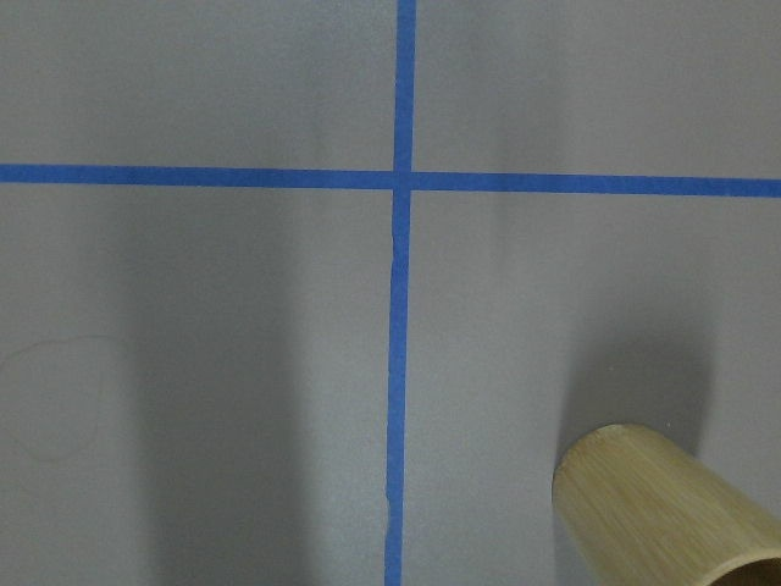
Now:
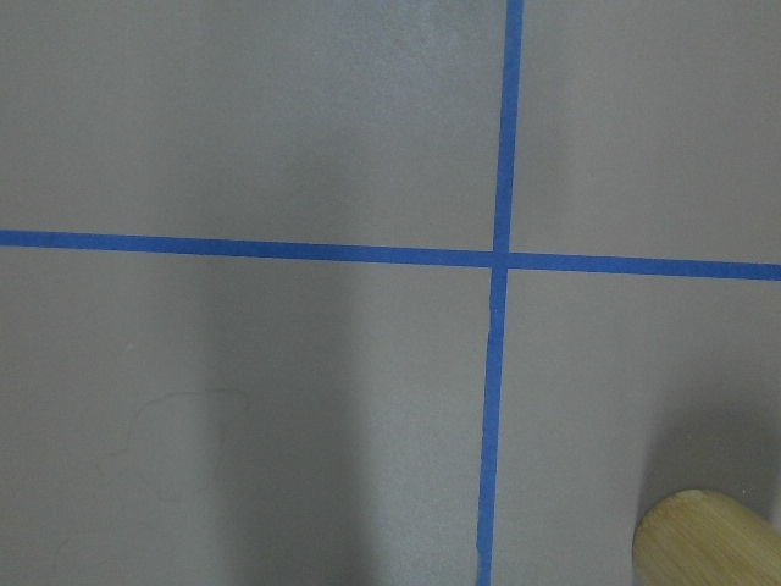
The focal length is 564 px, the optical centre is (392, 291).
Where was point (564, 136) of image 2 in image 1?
[469, 36]
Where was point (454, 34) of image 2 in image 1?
out of view
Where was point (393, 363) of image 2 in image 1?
[287, 300]
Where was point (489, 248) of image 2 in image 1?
[390, 167]
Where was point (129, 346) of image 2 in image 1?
out of view
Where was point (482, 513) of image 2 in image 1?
[391, 459]
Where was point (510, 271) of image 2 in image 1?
[413, 193]
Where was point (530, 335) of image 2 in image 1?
[437, 264]
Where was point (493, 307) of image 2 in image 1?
[396, 234]
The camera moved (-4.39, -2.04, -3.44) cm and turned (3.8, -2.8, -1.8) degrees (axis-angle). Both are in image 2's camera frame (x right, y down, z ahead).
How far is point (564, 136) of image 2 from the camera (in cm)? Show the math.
Same point in image 1: (469, 36)
Lens distortion: small
With the camera's turn undone = (469, 36) rotated by (-3.8, 2.8, 1.8) degrees = (502, 81)
Shift in x = 502 - 564 = -62 px
Pixels from centre = 502 - 392 = 110 px
Depth = (focal length * move right - pixels from centre * move ahead) / shift = (564 * (-4.39) - 110 * (-3.44)) / (-62) = (-2475.96 - (-378.4)) / (-62) = -2097.56 / (-62) = 33.8 cm
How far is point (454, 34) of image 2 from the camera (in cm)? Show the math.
Same point in image 1: out of view, so can't triangulate
Depth: about 34.1 cm
